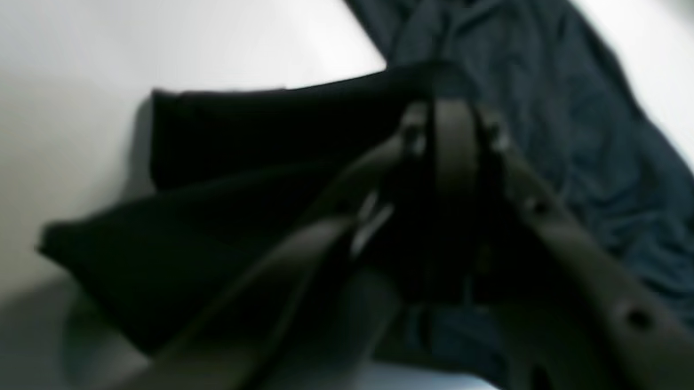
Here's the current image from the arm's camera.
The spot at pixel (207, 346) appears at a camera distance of 6cm.
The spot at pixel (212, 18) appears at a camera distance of 30cm.
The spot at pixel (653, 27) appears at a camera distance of 56cm.
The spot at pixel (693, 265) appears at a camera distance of 45cm.
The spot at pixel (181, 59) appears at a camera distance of 28cm.
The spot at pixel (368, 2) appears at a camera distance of 35cm.
